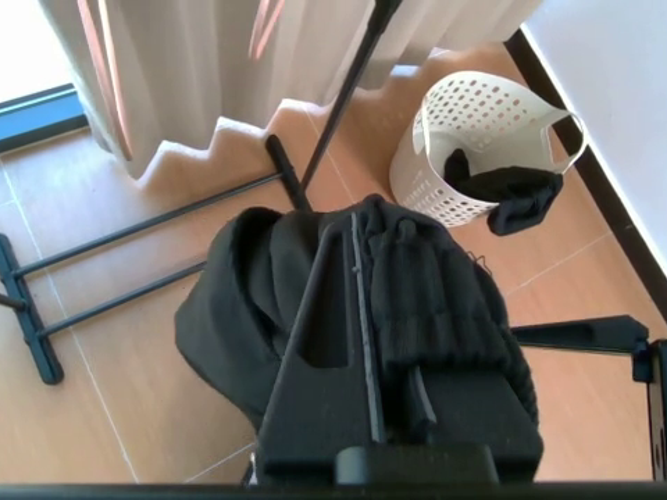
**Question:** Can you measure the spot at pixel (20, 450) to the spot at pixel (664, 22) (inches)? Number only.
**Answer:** 76.0

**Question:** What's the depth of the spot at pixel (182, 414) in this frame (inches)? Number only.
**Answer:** 44.1

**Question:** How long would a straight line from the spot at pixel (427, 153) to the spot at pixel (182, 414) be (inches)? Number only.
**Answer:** 34.3

